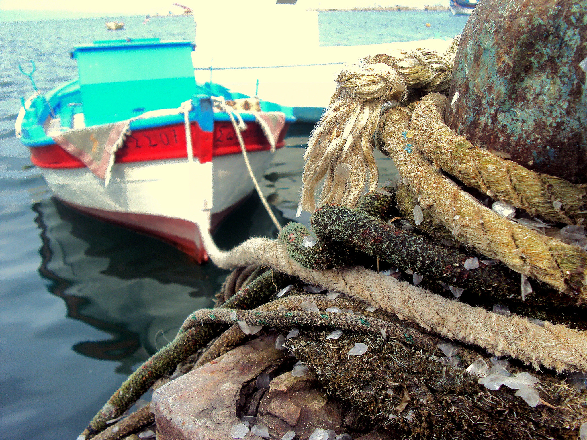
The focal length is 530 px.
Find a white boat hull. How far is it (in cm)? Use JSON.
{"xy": [161, 194], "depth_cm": 337.2}
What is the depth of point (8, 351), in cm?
248.4
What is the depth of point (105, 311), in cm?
281.1
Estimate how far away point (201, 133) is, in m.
3.146
